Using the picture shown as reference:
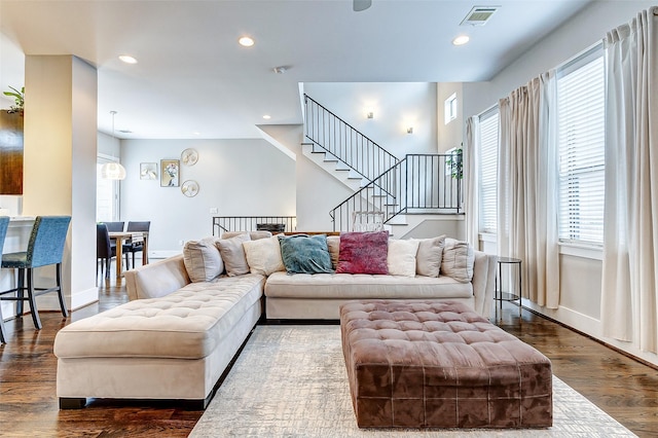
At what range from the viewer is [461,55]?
4.05m

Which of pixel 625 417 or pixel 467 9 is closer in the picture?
pixel 625 417

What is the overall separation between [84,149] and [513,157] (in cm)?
504

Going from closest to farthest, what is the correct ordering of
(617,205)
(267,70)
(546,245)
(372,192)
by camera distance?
(617,205) → (546,245) → (267,70) → (372,192)

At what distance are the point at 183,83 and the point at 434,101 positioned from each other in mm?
5628

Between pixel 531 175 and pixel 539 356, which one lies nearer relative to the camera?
pixel 539 356

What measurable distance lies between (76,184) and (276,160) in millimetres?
5227

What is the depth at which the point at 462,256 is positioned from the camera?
3.32 meters

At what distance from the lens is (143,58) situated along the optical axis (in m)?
4.13

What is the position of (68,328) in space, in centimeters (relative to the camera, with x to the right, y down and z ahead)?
(-141, 59, 191)

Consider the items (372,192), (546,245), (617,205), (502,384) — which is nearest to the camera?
(502,384)

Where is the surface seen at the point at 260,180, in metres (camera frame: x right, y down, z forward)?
(-1.73, -0.98, 8.94)

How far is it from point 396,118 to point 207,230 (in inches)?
213

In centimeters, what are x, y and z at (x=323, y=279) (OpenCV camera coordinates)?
(-5, 58, 339)

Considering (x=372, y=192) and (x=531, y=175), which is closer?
(x=531, y=175)

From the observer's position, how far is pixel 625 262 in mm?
2607

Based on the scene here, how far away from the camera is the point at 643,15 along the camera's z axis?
2438mm

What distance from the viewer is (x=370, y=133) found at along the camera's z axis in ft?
27.2

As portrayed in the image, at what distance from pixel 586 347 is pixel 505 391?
5.69 feet

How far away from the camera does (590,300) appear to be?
310 centimetres

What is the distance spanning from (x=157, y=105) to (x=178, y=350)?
5.44m

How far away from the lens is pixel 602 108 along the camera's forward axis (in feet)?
9.81

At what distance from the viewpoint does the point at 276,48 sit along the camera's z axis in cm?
389
